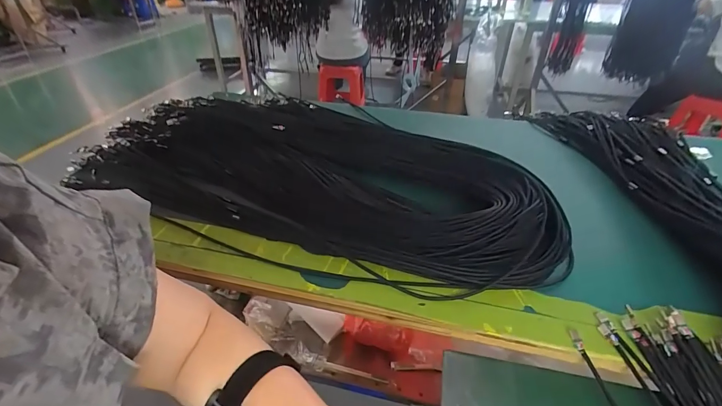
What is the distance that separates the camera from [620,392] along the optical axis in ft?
1.13

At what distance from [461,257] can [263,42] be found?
2.27m

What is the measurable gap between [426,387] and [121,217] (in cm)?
62.4

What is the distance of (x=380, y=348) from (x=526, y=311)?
1.298ft

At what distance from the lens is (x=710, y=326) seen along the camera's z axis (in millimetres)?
397

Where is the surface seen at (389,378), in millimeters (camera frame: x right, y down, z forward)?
(57, 345, 720)

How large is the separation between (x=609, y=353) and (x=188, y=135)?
28.43 inches

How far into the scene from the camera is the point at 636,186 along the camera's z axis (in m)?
0.57

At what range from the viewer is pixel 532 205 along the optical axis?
453 millimetres

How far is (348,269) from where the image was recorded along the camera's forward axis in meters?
0.45

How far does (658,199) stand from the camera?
541 mm

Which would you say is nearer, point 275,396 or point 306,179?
point 275,396

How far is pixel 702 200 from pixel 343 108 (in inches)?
26.87

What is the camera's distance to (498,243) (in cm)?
44.2

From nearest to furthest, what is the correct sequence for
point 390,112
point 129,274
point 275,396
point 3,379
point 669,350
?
point 3,379 < point 129,274 < point 275,396 < point 669,350 < point 390,112

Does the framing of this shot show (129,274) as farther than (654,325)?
No

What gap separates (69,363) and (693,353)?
501 millimetres

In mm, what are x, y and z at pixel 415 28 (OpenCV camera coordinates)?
(280, -904, 1888)

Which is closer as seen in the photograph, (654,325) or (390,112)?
(654,325)

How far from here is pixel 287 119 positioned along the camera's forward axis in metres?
0.77

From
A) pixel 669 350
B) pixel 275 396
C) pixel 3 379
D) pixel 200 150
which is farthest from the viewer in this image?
pixel 200 150

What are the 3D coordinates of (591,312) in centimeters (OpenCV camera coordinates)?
(25.1, 12.0, 39.8)

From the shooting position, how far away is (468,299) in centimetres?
40.9
